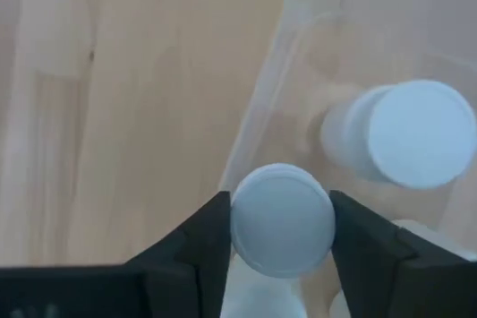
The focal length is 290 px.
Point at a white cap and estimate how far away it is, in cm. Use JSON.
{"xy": [282, 205], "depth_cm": 8.8}
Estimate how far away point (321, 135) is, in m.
0.167
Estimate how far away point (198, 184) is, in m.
0.179
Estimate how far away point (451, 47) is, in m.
0.165
